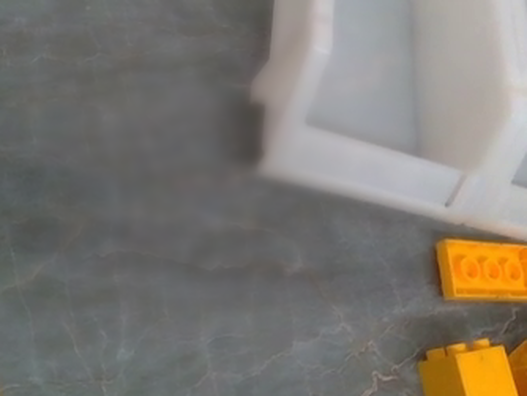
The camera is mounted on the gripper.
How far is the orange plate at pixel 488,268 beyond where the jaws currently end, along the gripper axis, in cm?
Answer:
22.1 cm
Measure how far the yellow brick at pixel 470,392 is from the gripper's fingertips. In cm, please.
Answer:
22.6 cm
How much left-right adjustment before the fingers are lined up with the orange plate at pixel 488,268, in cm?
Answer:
Right 10.9 cm
